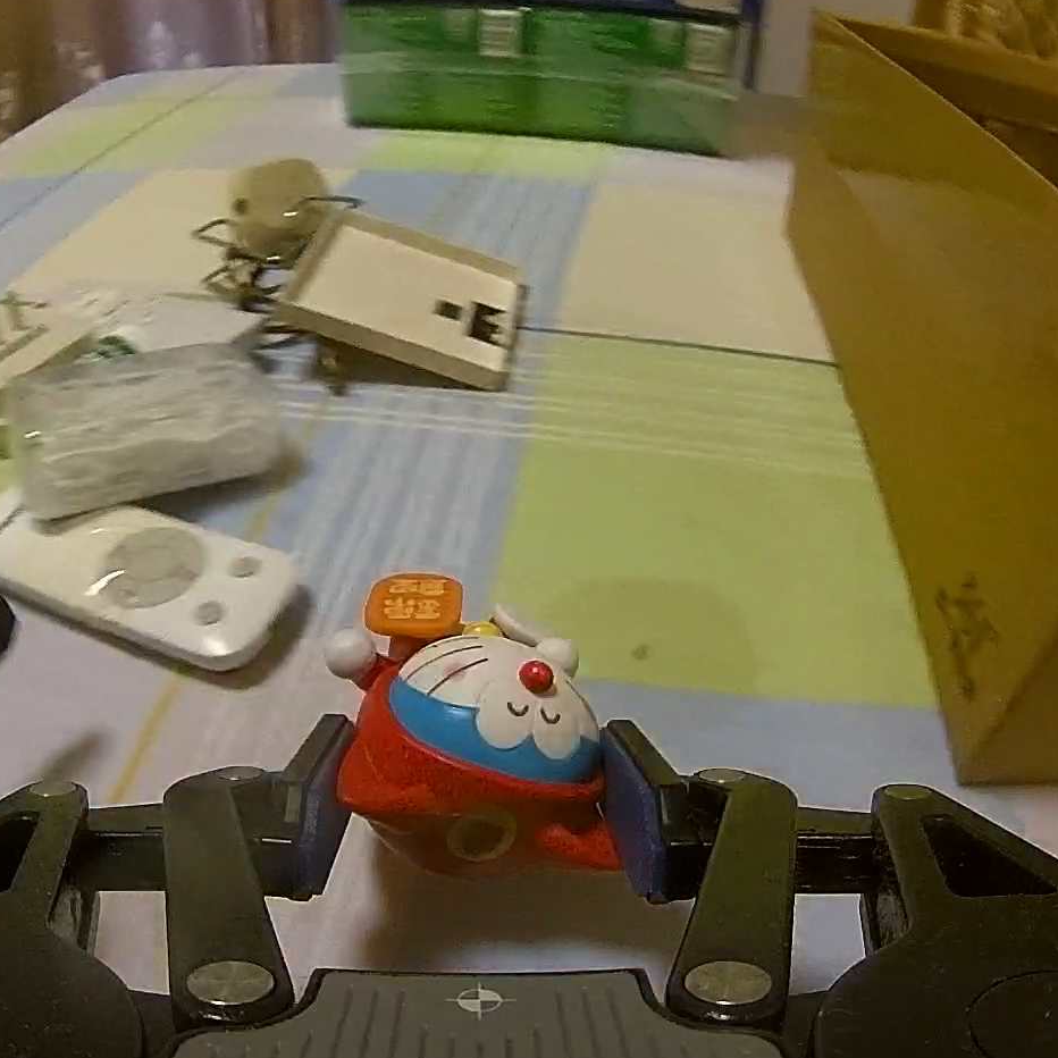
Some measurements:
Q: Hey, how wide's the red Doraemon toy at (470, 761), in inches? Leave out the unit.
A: 1.4
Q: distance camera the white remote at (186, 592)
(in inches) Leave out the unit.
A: 8.5
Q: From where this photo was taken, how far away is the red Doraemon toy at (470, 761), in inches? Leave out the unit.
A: 4.7
